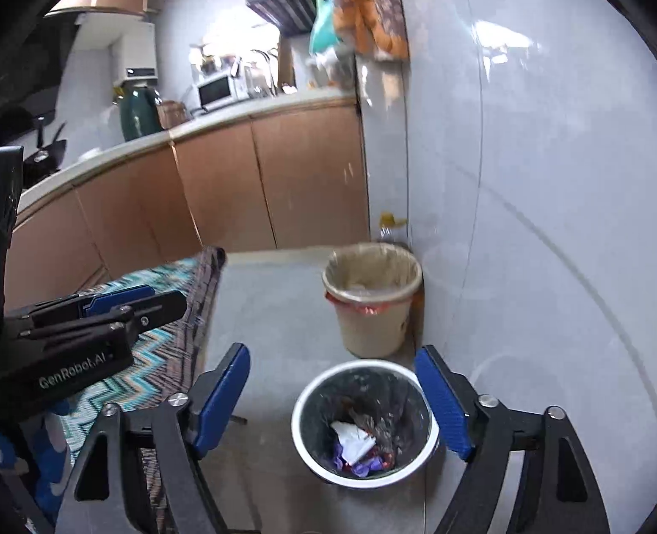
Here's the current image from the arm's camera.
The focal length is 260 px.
how far away is the point at (x=323, y=95) from the camera in this shot
Roughly is fine. Reply in plain English. -> 84 cm.
How far are the point at (x=191, y=329) and the white tissue @ (x=352, y=440) from each other? Roughly is fine. Reply in plain English. -> About 40 cm, straight-line.
Estimate depth: the white tissue @ (x=352, y=440). Roughly is fine. Reply in plain English. -> The depth is 46 cm.
The point at (x=359, y=209) vs the point at (x=453, y=138), which is nearer the lens? Reply in plain English. -> The point at (x=453, y=138) is the nearer one.
Estimate the real-world distance between the point at (x=393, y=441) and the point at (x=508, y=394). Roughly is fine. Reply in plain English. -> About 37 cm.
Does the point at (x=117, y=185) fall at a range of less than 37 cm from the camera? Reply YES or NO. -> NO
